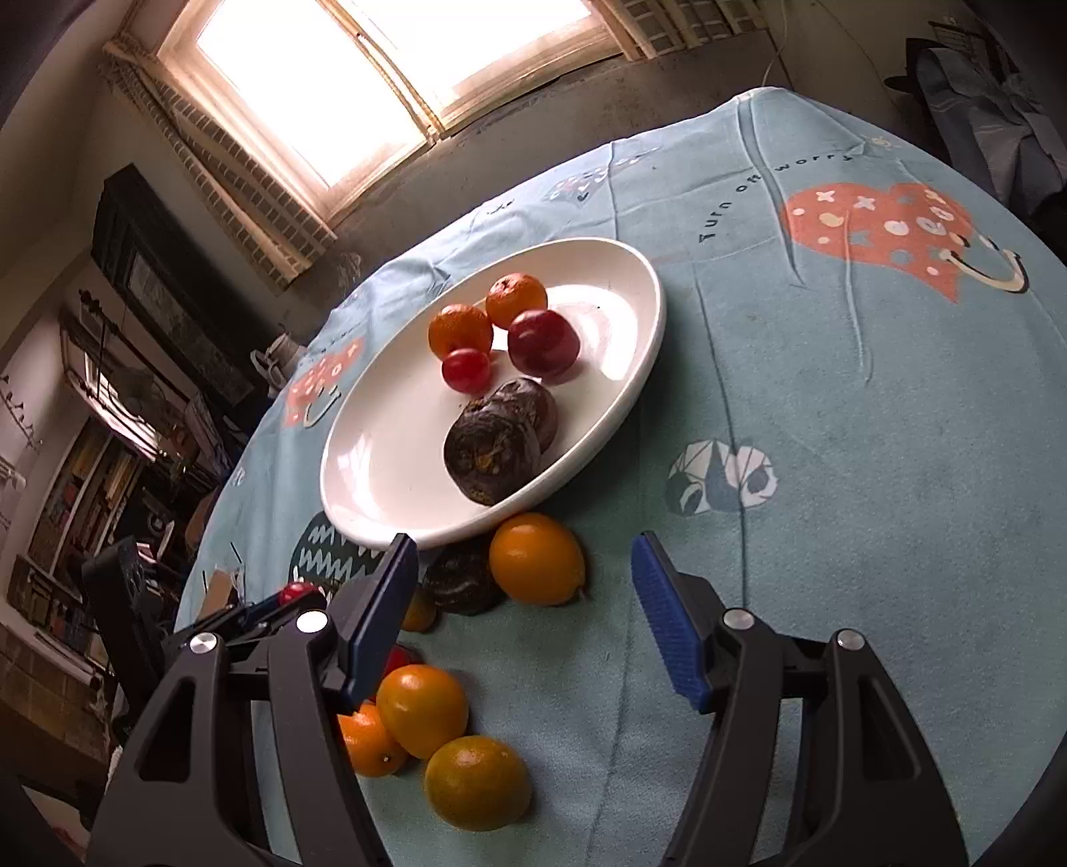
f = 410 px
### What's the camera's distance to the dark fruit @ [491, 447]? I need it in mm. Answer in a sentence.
The range from the camera to the dark fruit @ [491, 447] is 174 millimeters.

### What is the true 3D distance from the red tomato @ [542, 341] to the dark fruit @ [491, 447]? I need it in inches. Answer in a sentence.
distance from the red tomato @ [542, 341] to the dark fruit @ [491, 447] is roughly 3 inches

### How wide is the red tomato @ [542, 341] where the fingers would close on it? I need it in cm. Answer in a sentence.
The width across the red tomato @ [542, 341] works out to 4 centimeters.

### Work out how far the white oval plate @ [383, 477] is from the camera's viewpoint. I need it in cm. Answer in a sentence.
The estimated depth of the white oval plate @ [383, 477] from the camera is 27 centimeters.

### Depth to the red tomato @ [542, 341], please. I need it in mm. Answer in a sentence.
The distance from the camera to the red tomato @ [542, 341] is 217 millimeters.

